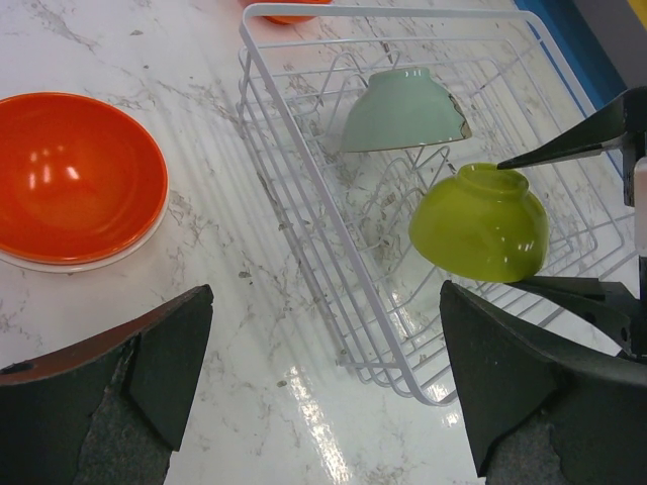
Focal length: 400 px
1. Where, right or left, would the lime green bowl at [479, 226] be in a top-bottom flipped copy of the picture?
Right
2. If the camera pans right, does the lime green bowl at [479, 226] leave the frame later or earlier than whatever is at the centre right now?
Later
